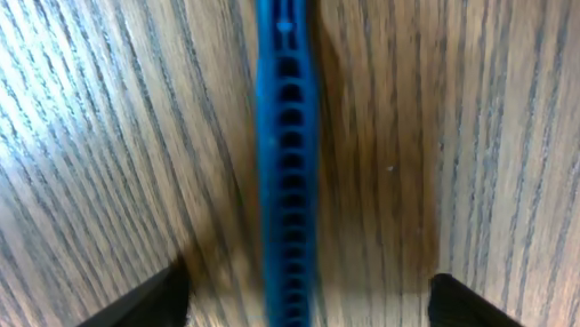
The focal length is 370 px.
Measured from the camera, the blue ribbed handle near <286, 178> is eight centimetres away.
A string stretched from the spot at pixel <203, 165> to the blue ribbed handle near <286, 178> would measure two centimetres.
The spot at pixel <317, 174> is at a depth of eight centimetres.
The spot at pixel <210, 118> is at a depth of eight centimetres.
A straight line from the spot at pixel <467, 146> to the spot at pixel <440, 264> would be three centimetres long.
The 3D distance between the spot at pixel <210, 118> and the spot at pixel <317, 174> comes to three centimetres.
From where the picture was taken, the spot at pixel <203, 165> is about eight centimetres away.
The image puts the spot at pixel <467, 146> at a depth of eight centimetres.
